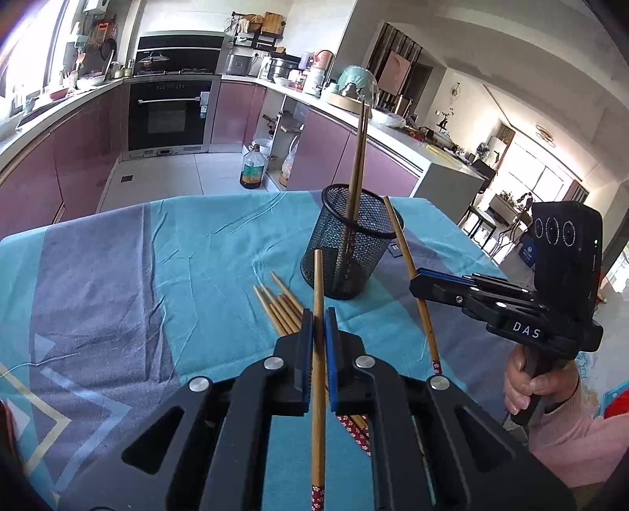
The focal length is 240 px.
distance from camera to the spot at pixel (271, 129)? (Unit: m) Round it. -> roughly 1.7 meters
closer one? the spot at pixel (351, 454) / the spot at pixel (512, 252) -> the spot at pixel (351, 454)
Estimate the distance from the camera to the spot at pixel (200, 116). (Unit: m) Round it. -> roughly 1.7 meters
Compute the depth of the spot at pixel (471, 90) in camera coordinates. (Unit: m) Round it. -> roughly 3.3 meters
